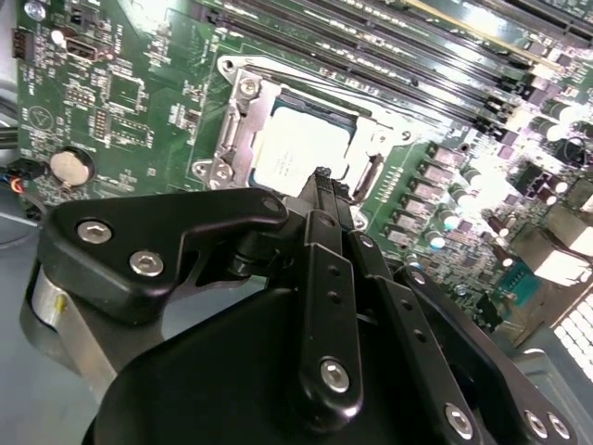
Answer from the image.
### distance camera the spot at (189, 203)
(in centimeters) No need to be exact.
9 centimeters

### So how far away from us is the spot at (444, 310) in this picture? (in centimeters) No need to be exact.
11 centimeters

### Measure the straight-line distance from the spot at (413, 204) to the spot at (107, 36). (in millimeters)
172 millimeters

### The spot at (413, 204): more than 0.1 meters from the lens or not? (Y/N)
Y

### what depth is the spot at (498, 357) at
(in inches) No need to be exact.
4 inches

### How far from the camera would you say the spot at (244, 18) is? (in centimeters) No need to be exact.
16 centimeters

